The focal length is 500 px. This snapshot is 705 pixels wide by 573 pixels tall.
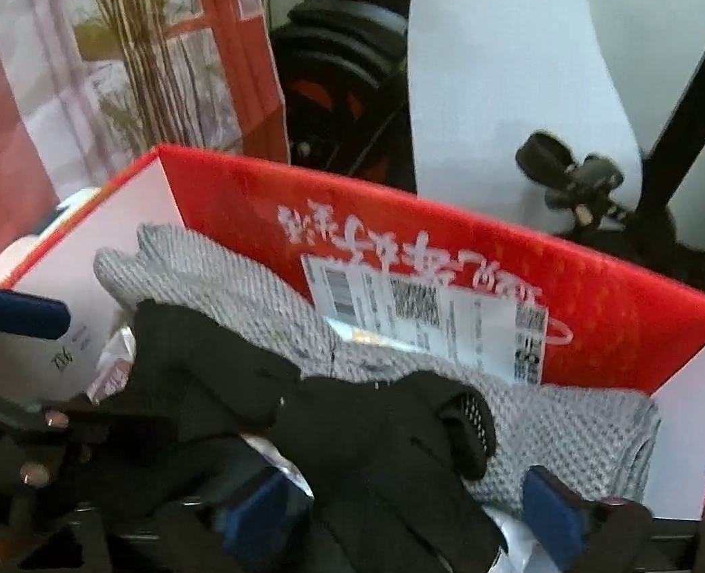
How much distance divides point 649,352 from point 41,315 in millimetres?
269

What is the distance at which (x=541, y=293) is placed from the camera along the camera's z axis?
19.7 centimetres

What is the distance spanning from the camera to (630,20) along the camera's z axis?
71.6 cm

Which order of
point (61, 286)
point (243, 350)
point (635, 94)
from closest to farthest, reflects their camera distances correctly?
point (243, 350) → point (61, 286) → point (635, 94)

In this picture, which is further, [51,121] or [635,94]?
[635,94]

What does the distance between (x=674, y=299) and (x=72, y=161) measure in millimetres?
598

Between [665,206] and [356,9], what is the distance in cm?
56.5

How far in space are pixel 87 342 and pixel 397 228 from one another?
0.604ft

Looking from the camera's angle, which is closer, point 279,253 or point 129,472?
point 129,472

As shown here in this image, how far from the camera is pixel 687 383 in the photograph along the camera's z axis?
163 millimetres

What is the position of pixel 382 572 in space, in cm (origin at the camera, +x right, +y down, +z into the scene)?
(0.8, 8.6, 13.6)

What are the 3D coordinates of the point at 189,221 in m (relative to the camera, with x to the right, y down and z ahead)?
(-0.102, -0.042, 0.304)

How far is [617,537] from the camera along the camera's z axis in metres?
0.068

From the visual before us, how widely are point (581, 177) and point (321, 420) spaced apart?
47.7 centimetres

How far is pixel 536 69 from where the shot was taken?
2.222 ft

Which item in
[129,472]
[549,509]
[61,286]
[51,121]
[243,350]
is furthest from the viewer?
[51,121]

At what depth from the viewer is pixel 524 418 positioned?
6.55 inches

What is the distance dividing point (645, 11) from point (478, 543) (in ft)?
3.035

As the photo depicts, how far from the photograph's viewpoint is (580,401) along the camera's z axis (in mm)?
158

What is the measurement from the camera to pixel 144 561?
0.069 metres

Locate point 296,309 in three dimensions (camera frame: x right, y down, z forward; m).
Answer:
(-0.028, 0.011, 0.250)

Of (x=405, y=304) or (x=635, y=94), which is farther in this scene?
(x=635, y=94)

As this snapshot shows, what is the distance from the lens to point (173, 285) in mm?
246
